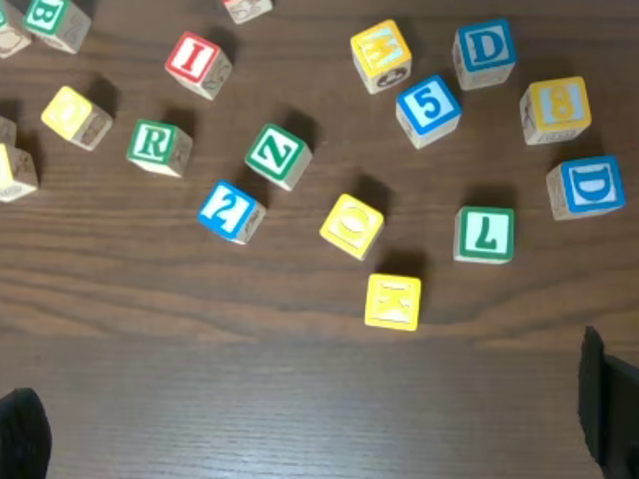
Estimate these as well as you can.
estimated width of the yellow block near <393, 290>: 29 millimetres.
depth of the yellow block near <393, 290>: 310 millimetres.
